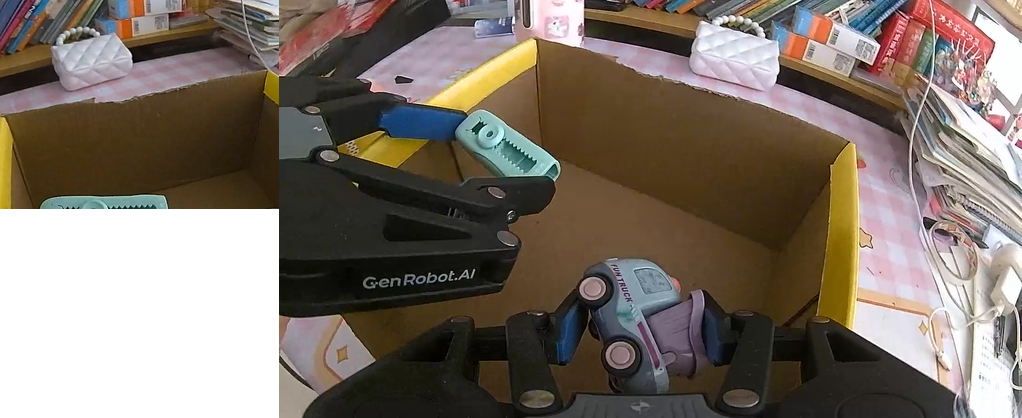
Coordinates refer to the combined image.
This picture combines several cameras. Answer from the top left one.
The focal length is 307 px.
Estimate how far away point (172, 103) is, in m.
0.241
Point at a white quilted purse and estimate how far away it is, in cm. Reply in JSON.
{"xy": [91, 61], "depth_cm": 47.4}
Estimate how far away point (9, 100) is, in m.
0.493
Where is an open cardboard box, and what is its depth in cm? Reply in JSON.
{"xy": [132, 147], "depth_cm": 26.0}
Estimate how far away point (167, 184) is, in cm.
29.7
